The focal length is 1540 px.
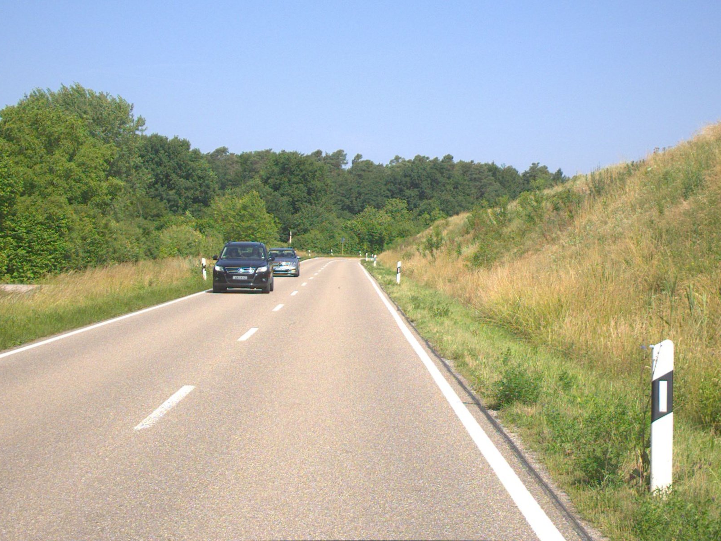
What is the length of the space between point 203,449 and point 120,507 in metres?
2.51

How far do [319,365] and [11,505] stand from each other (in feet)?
33.6

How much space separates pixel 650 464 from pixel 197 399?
658 centimetres

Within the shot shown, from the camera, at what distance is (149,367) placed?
18.4m

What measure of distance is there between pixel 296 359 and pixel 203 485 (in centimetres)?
1014

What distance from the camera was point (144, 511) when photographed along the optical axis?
873cm

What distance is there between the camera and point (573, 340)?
22714 mm

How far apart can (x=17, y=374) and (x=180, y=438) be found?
226 inches

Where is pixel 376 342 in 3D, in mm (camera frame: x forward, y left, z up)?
(23549, -238, -1095)

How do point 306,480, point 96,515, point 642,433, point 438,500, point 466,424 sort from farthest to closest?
1. point 466,424
2. point 642,433
3. point 306,480
4. point 438,500
5. point 96,515

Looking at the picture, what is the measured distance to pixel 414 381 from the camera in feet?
56.2

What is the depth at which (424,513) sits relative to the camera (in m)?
8.73

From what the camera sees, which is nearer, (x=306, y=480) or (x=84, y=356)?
(x=306, y=480)

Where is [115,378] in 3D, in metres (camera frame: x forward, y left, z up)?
(16.91, 2.68, -1.17)

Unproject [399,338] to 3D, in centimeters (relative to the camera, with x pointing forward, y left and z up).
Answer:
(2479, -63, -108)

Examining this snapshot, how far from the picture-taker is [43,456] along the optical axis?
1090cm

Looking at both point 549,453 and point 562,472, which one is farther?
point 549,453

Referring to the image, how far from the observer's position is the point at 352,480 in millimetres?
9955

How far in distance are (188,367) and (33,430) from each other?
20.6ft

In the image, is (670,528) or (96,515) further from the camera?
(96,515)

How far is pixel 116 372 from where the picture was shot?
17.5 metres

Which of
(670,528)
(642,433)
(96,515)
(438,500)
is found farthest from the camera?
(642,433)

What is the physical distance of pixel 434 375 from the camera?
17.8 m
